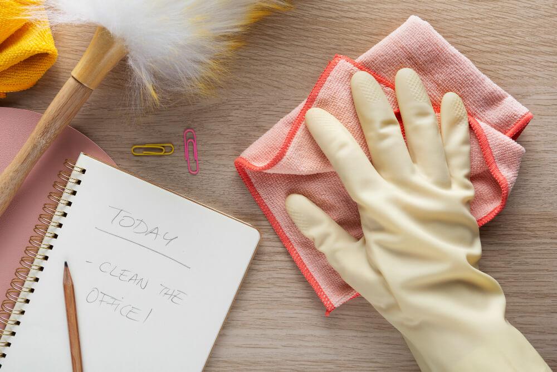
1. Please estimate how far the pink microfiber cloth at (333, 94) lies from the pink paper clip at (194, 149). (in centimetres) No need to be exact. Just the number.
11
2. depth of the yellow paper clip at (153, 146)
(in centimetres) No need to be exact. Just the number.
36
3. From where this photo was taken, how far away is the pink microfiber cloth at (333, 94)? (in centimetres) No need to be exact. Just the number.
34
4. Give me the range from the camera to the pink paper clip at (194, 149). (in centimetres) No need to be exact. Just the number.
36
